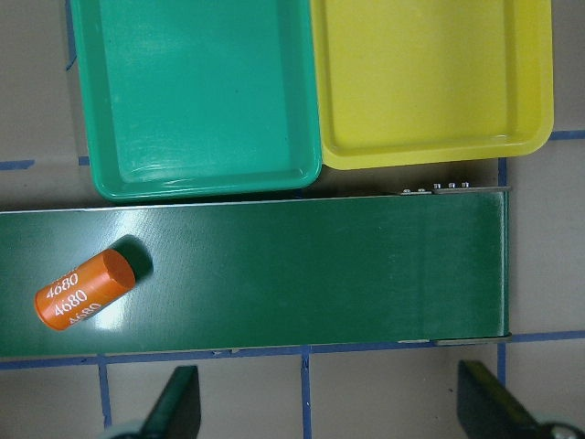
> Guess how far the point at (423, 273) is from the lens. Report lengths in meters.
Estimated at 0.437 m.
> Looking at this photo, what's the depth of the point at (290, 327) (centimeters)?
Somewhere near 44.2 cm.
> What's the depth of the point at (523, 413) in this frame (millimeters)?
Roughly 112 mm.
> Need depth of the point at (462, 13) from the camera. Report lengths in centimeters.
Roughly 47.2 cm from the viewpoint.
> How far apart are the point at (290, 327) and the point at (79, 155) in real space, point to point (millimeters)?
About 311 mm.
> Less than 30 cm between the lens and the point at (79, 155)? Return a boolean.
False
